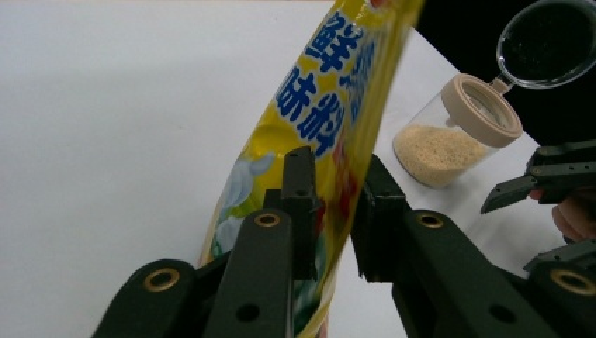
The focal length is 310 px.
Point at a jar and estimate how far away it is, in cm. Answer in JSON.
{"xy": [465, 124], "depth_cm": 26.6}
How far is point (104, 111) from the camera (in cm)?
21.9
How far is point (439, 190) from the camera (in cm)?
33.2
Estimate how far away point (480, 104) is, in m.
0.31
